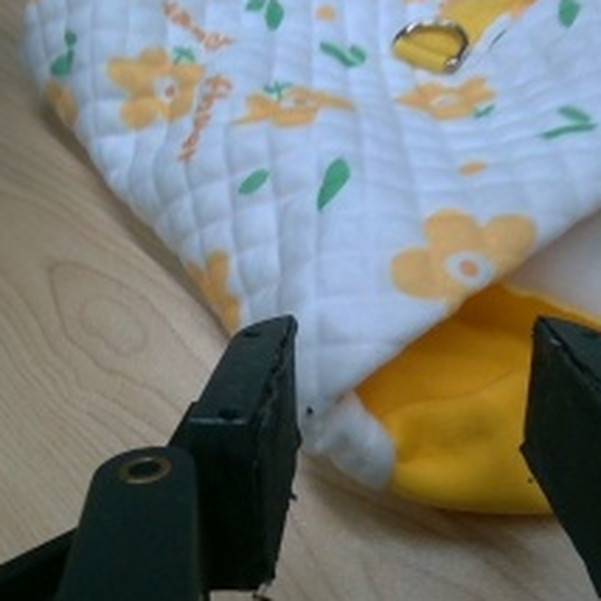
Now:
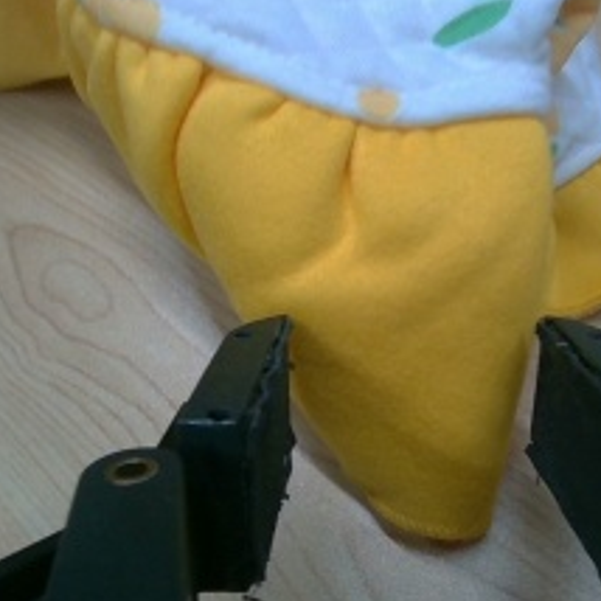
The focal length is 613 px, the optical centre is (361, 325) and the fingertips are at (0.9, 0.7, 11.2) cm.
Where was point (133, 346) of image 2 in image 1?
[166, 381]
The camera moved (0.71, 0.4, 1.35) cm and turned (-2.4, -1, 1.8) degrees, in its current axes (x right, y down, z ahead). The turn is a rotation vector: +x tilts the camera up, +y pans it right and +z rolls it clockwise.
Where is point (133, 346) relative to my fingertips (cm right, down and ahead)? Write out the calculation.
Same point in image 1: (166, 381)
Lens distortion: small
With the camera's turn undone = (166, 381) rotated by (2.4, 1, -1.8) degrees = (180, 361)
Parallax in x = 180 - 133 = 47 px
Pixels from centre = 180 - 361 = -181 px
Depth = (focal length * move right - pixels from centre * move ahead) / parallax = (613 * 0.71 - (-181) * 1.35) / 47 = (435.23 - (-244.35)) / 47 = 679.58 / 47 = 14.5 cm
Right of the camera = (x - centre x) * depth / focal length = (133 - 361) * 14.5 / 613 = -5.4 cm
Down from the camera = (y - centre y) * depth / focal length = (346 - 325) * 14.5 / 613 = 0.5 cm
Offset = (right, down, depth) - fingertips = (-5.4, 0.5, 14.5) - (0.9, 0.7, 11.2) = (-6.3, -0.2, 3.3) cm
Would closing now pinch that exact spot? no
